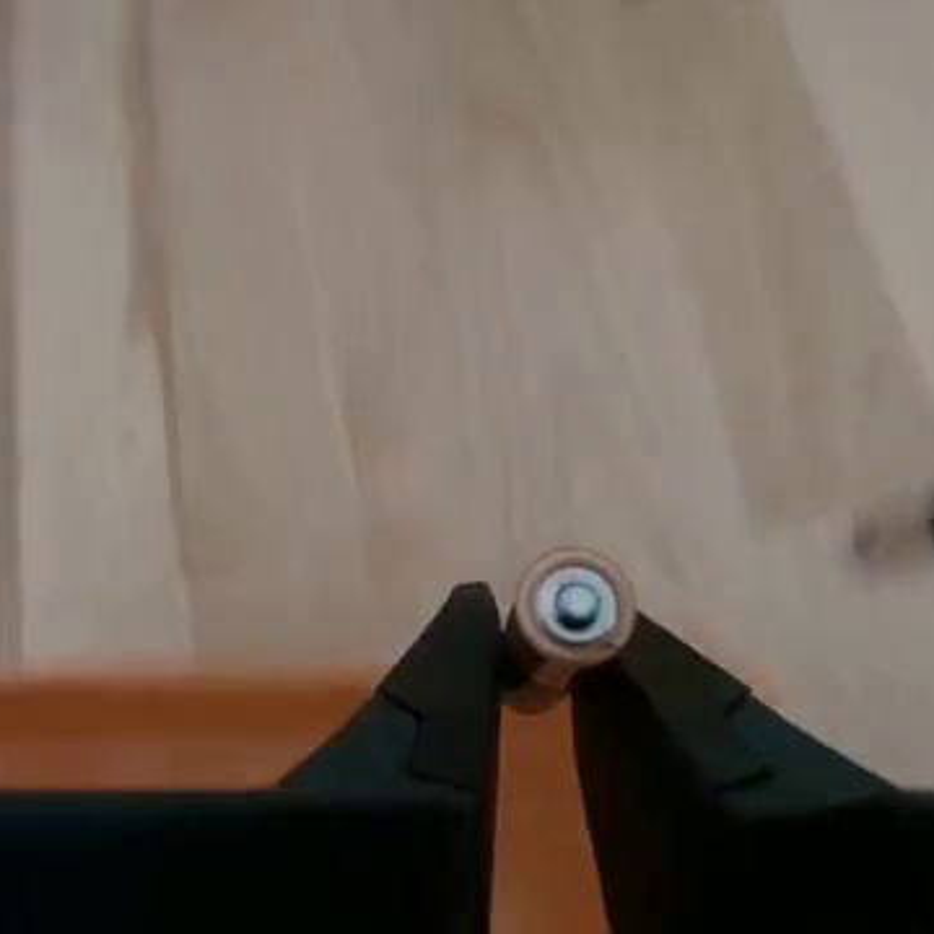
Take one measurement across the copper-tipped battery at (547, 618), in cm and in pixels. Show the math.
Physical span ~ 1.0 cm
Endpoints: (518, 589), (593, 665)
Span in the image = sqrt((593 - 518)**2 + (665 - 589)**2) = 107 px
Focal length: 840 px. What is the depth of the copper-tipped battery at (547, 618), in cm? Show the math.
Depth = focal length * physical span / span in the image = 840 * 1.0 / 107 = 7.9 cm
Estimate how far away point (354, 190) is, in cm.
24.7
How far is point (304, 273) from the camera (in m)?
0.24
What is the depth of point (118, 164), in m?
0.27
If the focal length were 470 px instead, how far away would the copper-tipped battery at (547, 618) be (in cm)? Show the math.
Depth = focal length * physical span / span in the image = 470 * 1.0 / 107 = 4.4 cm
